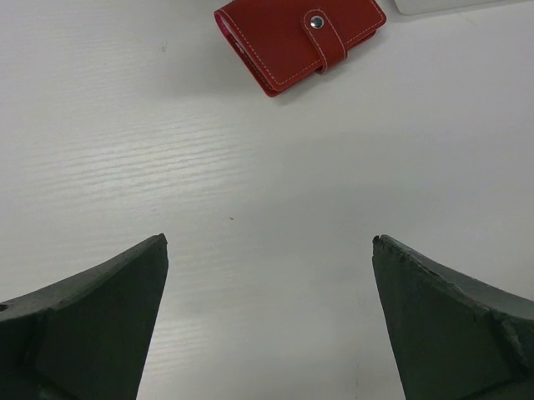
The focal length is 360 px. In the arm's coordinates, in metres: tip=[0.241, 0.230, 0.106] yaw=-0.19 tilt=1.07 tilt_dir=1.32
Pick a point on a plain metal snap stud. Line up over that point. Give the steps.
Plain metal snap stud: pixel (317, 21)
Where the gripper would land: (252, 251)
Gap right in the picture ≈ 0.041 m
Gap up in the picture ≈ 0.161 m
Picture right, in the arm's axes = (cos(yaw), sin(yaw)) = (cos(-0.19), sin(-0.19)) = (0.982, -0.189)
Picture up, in the arm's axes = (-sin(yaw), cos(yaw)) = (0.189, 0.982)
Move = gap right × picture right + gap up × picture up = 0.041 × (0.982, -0.189) + 0.161 × (0.189, 0.982) = (0.071, 0.150) m
New position = tip + move = (0.241, 0.230) + (0.071, 0.150) = (0.312, 0.380) m
Distance to move = √(0.071² + 0.150²) = 0.166 m
Lined up before moving (within 0.02 m)? 0.166 ≥ 0.02, so no
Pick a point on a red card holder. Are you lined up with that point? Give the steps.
Red card holder: pixel (293, 37)
Where the gripper would land: (252, 251)
Gap right in the picture ≈ 0.024 m
Gap up in the picture ≈ 0.148 m
Picture right, in the arm's axes = (cos(yaw), sin(yaw)) = (cos(-0.19), sin(-0.19)) = (0.982, -0.189)
Picture up, in the arm's axes = (-sin(yaw), cos(yaw)) = (0.189, 0.982)
Move = gap right × picture right + gap up × picture up = 0.024 × (0.982, -0.189) + 0.148 × (0.189, 0.982) = (0.052, 0.141) m
New position = tip + move = (0.241, 0.230) + (0.052, 0.141) = (0.293, 0.371) m
Distance to move = √(0.052² + 0.141²) = 0.150 m
Lined up (within 0.02 m)? 0.150 ≥ 0.02, so no
